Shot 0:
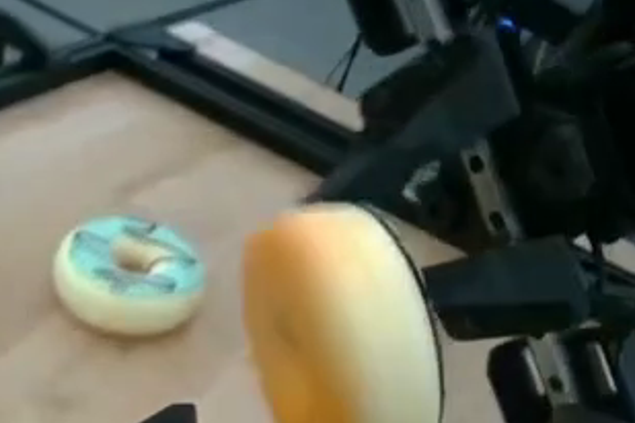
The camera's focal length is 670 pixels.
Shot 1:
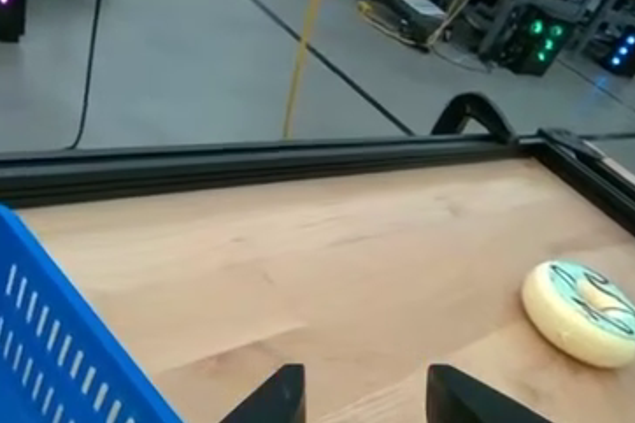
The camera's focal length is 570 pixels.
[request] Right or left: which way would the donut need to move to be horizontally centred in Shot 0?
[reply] right
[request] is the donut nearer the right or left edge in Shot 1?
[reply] right
